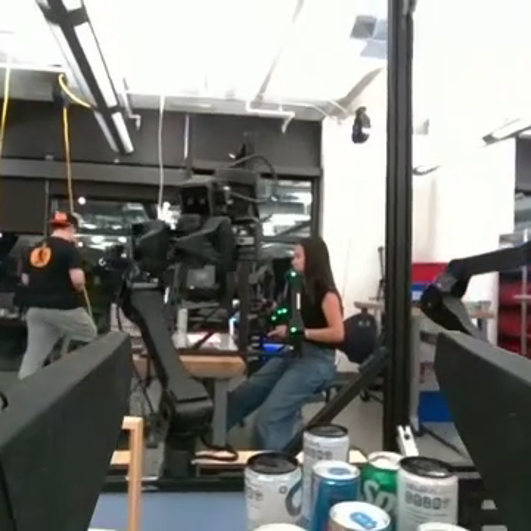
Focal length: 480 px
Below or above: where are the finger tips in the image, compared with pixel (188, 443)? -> In the image, the finger tips are above pixel (188, 443).
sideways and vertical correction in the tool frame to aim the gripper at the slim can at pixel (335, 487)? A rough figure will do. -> It's 0.08 meters right and 0.32 meters down in the gripper's frame.
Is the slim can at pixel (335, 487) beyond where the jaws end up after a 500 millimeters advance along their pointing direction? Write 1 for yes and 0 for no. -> 0
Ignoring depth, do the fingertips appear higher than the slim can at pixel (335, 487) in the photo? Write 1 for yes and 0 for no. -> 1.
